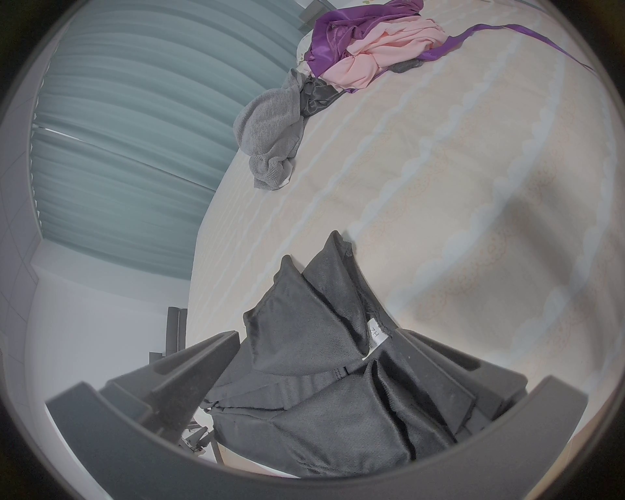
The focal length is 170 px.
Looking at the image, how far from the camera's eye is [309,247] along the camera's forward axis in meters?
0.21

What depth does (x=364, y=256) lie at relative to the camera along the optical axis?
15.0 cm

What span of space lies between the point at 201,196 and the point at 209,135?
0.57 m

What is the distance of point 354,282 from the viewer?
14.6cm

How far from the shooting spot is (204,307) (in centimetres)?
54.5

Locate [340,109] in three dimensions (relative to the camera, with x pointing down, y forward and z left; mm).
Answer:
(-243, 238, -50)

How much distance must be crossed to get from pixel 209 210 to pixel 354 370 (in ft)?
4.44

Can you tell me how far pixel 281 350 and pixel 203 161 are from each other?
159.4 centimetres

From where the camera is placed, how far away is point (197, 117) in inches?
35.74

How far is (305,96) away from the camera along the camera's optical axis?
0.939 feet

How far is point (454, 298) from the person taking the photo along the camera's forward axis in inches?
3.55

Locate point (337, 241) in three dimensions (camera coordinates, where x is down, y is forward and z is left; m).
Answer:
(-0.009, 0.164, -0.025)

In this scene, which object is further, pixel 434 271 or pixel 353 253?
pixel 353 253

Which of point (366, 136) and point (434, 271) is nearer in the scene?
point (434, 271)

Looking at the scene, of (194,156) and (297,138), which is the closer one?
(297,138)

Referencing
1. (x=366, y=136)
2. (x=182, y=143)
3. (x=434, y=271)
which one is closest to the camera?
(x=434, y=271)

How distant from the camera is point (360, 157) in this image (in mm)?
181

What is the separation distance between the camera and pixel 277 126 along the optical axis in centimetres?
27.7

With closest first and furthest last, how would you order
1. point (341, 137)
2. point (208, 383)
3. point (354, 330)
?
point (208, 383) < point (354, 330) < point (341, 137)

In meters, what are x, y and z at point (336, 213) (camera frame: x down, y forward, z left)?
(-0.041, 0.188, -0.027)

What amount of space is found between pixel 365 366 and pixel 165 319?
8.873 ft

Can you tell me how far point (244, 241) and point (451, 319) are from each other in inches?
15.01

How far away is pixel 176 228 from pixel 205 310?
1569 millimetres
